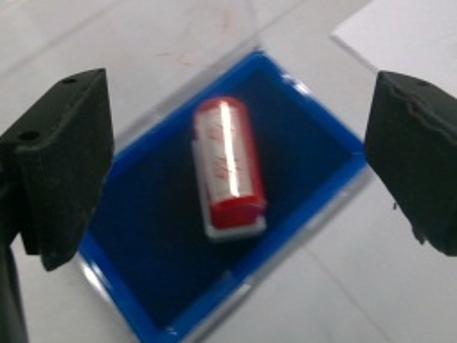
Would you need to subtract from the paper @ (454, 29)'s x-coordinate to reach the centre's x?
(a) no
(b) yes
(b)
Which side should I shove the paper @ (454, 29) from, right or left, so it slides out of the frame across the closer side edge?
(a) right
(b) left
(b)
